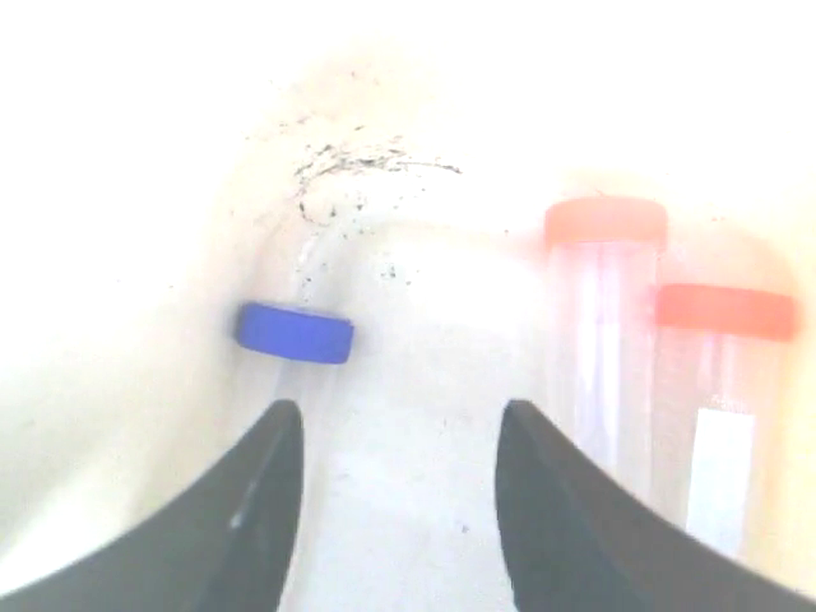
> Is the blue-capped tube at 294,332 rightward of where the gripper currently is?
no
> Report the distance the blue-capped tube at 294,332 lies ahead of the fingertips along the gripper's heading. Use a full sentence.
The forward offset of the blue-capped tube at 294,332 from the gripper's fingertips along the gripper's axis is 7.5 centimetres.
